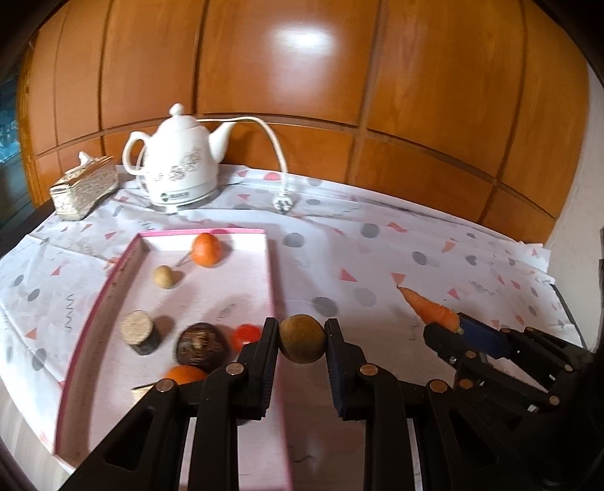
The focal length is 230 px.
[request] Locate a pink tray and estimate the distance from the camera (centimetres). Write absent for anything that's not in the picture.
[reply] x=245, y=277, 26.4 centimetres
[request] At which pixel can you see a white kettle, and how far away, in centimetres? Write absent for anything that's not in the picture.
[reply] x=181, y=163, 32.7 centimetres
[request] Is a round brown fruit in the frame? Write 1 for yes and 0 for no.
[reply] 1
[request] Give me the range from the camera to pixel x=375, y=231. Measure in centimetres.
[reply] 36.9
